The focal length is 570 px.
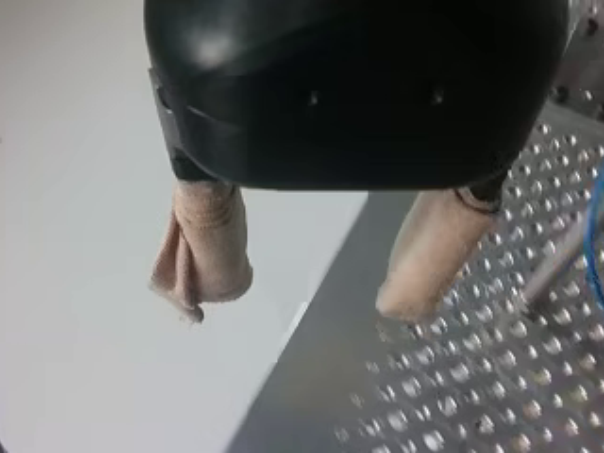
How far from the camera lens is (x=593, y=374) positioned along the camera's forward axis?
31.9 cm

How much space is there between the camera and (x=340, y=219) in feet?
1.208

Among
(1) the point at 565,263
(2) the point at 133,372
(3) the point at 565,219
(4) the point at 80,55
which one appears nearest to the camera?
(1) the point at 565,263

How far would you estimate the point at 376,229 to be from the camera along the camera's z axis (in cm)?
36.4

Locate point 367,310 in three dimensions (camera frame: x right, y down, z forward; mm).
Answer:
(38, 49, 335)

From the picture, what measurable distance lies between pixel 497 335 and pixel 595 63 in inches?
9.33

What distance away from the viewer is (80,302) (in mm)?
335

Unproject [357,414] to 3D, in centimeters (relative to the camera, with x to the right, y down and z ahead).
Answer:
(3.0, 10.0, 30.4)

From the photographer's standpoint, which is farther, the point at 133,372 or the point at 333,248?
the point at 333,248

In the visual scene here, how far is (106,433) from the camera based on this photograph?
0.297 meters

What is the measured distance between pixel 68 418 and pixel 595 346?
0.293 metres

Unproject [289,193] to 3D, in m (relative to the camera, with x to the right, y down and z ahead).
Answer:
(-0.008, -0.022, 0.378)

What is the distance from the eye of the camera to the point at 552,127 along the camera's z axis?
41.0 cm

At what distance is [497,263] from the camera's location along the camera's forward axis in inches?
13.89

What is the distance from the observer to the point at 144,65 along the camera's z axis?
436 millimetres

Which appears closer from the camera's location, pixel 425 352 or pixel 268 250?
pixel 425 352

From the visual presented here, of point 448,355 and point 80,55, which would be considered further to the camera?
point 80,55

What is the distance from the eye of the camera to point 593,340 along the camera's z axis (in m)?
0.329

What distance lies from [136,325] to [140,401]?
0.044 meters

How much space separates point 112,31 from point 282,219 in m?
0.220

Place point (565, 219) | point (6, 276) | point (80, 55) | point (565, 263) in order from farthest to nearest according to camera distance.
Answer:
point (80, 55)
point (565, 219)
point (6, 276)
point (565, 263)

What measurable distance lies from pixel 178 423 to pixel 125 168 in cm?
17.6

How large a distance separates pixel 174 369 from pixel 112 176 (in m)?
0.143
